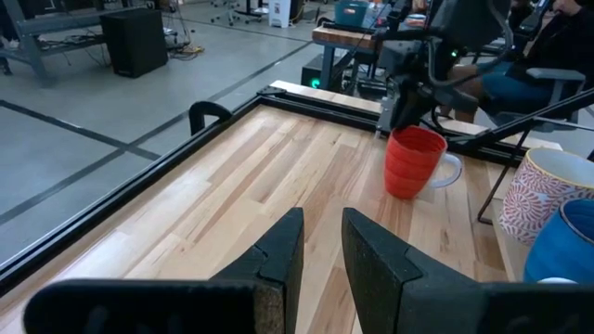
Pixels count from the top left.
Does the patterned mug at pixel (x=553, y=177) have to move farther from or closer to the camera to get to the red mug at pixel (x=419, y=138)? farther
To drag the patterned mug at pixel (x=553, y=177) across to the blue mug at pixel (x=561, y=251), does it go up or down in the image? down
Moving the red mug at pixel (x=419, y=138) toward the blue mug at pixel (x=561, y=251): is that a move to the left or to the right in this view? right
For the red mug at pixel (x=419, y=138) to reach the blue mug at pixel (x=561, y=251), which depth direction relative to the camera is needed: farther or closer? closer
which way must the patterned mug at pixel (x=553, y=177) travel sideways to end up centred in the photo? left
